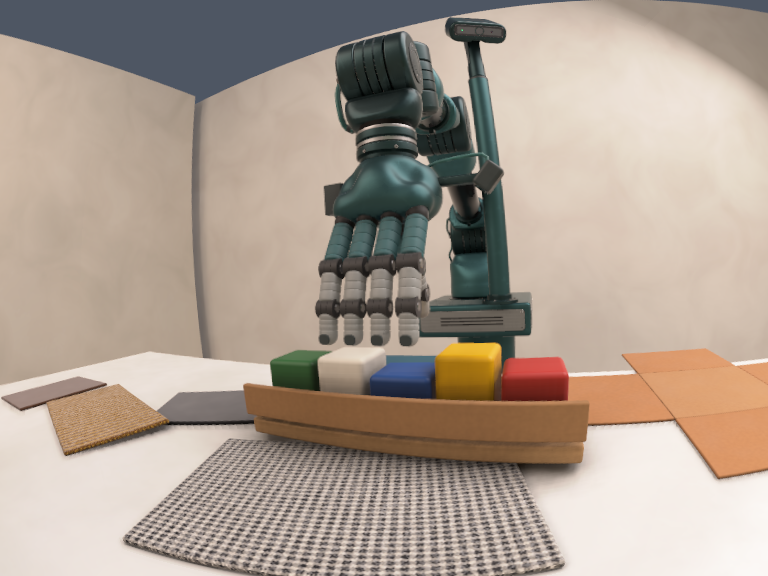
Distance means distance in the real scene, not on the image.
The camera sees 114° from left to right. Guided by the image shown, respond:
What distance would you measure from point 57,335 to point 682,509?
247.5cm

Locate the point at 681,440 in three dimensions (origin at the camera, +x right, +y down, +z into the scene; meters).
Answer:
(0.291, 0.149, 0.279)

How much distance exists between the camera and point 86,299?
70.78 inches

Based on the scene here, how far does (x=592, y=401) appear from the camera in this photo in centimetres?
41.7

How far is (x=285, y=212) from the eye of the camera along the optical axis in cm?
240.0

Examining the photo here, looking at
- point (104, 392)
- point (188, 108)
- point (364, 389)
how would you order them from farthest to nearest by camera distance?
point (188, 108)
point (104, 392)
point (364, 389)

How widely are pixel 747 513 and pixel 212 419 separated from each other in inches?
22.04

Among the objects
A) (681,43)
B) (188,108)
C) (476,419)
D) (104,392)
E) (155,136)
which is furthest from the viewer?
(188,108)

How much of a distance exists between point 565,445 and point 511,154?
6.079 feet

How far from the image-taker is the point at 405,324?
28.1cm

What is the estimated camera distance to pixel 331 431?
14.27 inches

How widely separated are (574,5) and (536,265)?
156.1 cm

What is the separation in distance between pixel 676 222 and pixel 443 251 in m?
1.272

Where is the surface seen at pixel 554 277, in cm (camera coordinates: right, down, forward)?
(86.2, -5.3, 182.6)

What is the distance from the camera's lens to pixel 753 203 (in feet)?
4.424

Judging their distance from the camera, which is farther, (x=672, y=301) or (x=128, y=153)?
(x=128, y=153)

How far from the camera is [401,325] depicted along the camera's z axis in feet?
0.926

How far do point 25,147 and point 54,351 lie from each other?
3.763 feet

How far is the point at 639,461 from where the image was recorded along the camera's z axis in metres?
0.267

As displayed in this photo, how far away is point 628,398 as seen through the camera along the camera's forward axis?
40.3cm

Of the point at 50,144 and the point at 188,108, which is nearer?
the point at 50,144

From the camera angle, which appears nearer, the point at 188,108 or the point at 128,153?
the point at 128,153

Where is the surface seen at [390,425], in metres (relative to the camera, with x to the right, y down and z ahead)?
(0.006, 0.122, 0.328)
